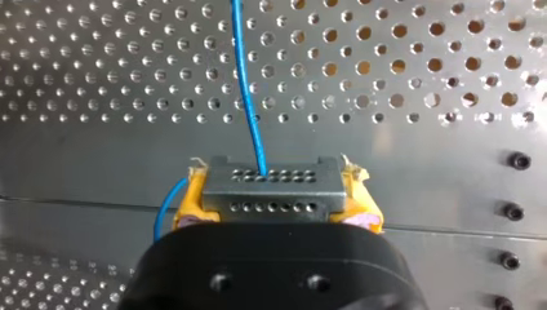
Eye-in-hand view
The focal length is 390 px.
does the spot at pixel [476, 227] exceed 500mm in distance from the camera No.
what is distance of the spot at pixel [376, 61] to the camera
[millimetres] 241mm.
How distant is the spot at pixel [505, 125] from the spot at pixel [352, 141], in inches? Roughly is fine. 3in.
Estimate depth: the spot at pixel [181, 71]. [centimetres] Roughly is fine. 28cm.
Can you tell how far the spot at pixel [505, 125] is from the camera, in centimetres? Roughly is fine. 23cm.
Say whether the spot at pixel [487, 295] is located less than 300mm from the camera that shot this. Yes.
